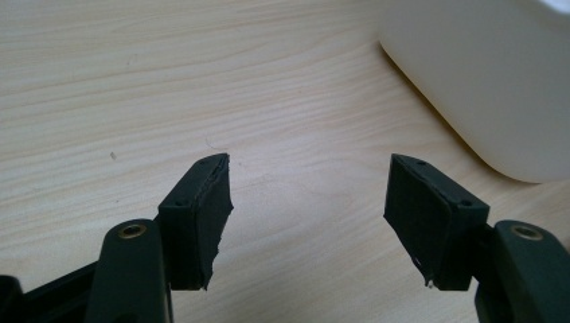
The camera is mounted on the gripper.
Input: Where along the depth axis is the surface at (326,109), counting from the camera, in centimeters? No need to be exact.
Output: 20 centimeters
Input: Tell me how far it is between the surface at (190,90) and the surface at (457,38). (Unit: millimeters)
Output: 164 millimeters
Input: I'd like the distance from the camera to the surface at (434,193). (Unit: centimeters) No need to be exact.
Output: 7 centimeters
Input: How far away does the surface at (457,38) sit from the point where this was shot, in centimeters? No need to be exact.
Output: 16 centimeters
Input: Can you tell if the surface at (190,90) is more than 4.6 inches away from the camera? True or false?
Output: True
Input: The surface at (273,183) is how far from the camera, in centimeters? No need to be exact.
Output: 16 centimeters
